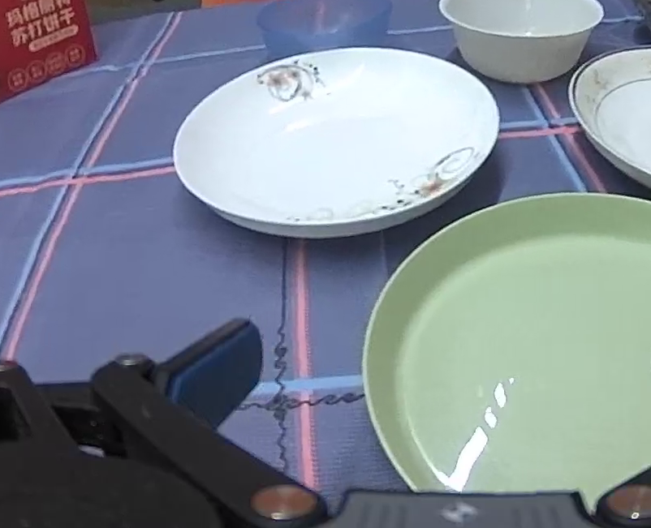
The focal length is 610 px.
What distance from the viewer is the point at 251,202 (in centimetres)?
32.1

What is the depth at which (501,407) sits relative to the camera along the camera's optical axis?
21.7 cm

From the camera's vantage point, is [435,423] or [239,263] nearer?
[435,423]

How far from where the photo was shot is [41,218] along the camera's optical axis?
1.139 ft

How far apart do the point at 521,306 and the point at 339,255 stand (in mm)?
89

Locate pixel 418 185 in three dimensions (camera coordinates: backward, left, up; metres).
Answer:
(-0.312, -0.049, 0.041)

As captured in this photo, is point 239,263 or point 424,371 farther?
point 239,263

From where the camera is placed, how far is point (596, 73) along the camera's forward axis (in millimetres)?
339

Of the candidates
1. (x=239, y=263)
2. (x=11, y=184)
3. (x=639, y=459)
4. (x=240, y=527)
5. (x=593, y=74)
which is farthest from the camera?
(x=11, y=184)

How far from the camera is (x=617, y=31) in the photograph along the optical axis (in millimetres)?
435

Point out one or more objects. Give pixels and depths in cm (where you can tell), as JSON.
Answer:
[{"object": "counter", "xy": [39, 255], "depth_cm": 32.2}, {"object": "white plate", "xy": [335, 143], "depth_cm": 35.8}, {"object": "white bowl", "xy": [522, 29]}, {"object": "green plate", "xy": [588, 341], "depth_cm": 23.0}]

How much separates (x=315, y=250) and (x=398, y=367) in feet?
0.272

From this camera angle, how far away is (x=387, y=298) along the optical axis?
0.242 metres

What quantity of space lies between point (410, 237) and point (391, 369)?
0.270 ft

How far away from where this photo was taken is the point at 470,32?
14.14 inches

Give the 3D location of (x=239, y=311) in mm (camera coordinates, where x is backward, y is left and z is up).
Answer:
(-273, 40, -22)

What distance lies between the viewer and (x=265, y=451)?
0.221 meters

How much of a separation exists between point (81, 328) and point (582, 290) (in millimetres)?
234
